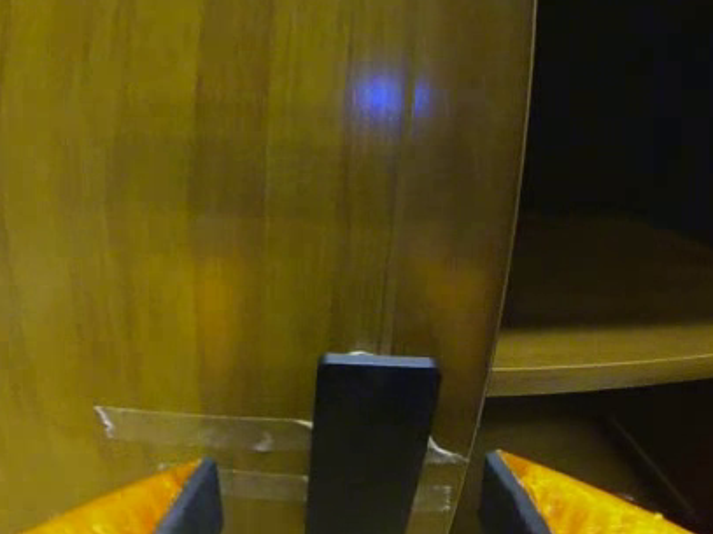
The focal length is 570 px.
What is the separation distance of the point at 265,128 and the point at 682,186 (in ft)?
1.279

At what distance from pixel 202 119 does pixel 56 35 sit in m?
0.051

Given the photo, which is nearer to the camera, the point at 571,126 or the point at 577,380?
the point at 577,380

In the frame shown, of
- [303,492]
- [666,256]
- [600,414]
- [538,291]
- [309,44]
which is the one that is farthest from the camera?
[600,414]

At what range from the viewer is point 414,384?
0.494 ft

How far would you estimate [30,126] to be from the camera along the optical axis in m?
0.133

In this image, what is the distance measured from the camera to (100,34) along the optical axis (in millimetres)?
126

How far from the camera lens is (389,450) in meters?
0.160

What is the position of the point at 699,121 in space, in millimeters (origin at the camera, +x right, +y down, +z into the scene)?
(275, -126, 373)

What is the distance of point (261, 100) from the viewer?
140mm

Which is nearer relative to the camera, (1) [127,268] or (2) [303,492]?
(1) [127,268]

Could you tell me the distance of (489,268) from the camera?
0.167 m

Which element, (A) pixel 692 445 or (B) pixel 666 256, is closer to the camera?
(B) pixel 666 256

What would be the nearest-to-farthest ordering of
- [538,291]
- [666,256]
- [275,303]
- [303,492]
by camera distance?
1. [275,303]
2. [303,492]
3. [538,291]
4. [666,256]

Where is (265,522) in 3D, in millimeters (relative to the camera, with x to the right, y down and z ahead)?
(-36, 115, 199)

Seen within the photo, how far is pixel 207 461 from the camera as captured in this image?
14.9 centimetres

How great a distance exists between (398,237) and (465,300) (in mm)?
32

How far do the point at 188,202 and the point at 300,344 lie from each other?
0.193 ft

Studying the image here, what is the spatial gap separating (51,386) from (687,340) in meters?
0.226

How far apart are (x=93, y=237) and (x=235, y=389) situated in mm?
70

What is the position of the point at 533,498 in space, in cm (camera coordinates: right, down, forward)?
(4.1, 6.2, 11.7)

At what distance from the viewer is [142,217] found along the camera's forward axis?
5.82 inches

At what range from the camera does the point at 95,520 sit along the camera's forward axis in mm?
105
